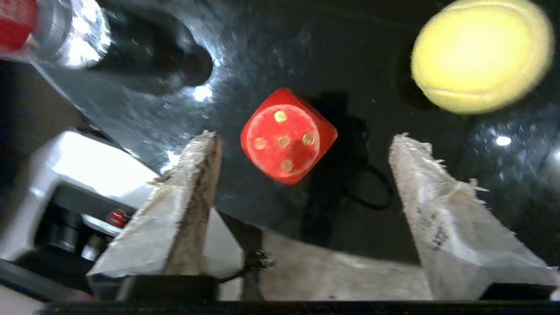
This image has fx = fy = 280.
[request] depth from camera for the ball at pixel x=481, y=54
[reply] 5.5 inches
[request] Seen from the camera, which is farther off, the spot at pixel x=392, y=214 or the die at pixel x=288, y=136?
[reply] the spot at pixel x=392, y=214
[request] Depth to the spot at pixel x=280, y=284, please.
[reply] 28.0 inches
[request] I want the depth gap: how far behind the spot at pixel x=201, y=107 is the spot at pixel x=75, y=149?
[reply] 10.4 inches
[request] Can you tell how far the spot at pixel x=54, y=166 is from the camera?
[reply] 20.2 inches
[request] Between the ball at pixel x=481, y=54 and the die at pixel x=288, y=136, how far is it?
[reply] 4.3 inches
